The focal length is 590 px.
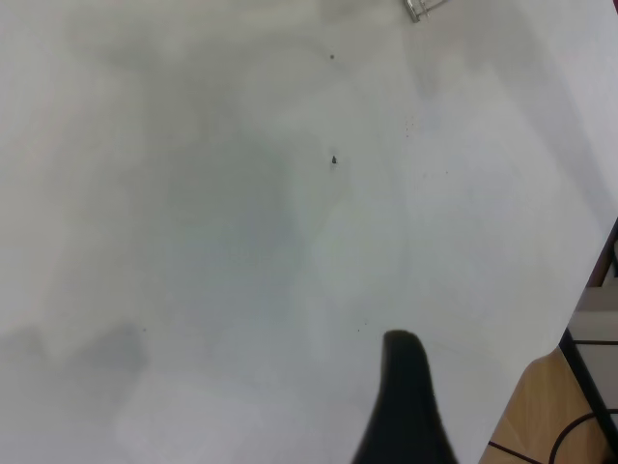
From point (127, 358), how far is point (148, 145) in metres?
0.098

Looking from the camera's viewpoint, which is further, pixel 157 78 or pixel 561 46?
pixel 561 46

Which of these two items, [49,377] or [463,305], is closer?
[49,377]

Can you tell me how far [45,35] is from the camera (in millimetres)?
250

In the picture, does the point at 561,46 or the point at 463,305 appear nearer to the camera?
the point at 463,305

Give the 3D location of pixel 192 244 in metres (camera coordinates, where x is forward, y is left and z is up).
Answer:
(0.289, 0.060, -0.002)

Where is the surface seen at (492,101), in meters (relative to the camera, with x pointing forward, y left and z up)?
(0.505, -0.150, 0.116)

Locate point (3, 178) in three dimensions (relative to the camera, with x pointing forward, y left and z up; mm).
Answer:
(233, 122, 24)

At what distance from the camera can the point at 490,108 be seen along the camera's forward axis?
0.500 m

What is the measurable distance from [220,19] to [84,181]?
0.118 metres

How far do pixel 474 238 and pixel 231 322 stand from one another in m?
0.242

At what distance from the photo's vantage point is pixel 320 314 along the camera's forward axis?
1.137ft

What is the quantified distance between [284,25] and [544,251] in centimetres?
34.0

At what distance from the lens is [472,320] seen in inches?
18.16

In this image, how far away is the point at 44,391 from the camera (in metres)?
0.238

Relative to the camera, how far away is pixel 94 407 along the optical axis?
0.251 meters

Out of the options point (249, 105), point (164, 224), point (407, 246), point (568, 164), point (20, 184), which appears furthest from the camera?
point (568, 164)

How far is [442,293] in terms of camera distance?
43.5 cm

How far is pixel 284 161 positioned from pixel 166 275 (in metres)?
0.099

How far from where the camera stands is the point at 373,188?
38.8 centimetres

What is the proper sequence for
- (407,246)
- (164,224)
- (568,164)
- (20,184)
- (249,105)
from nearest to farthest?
(20,184) < (164,224) < (249,105) < (407,246) < (568,164)

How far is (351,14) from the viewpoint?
0.386 metres

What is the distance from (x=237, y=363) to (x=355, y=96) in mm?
189
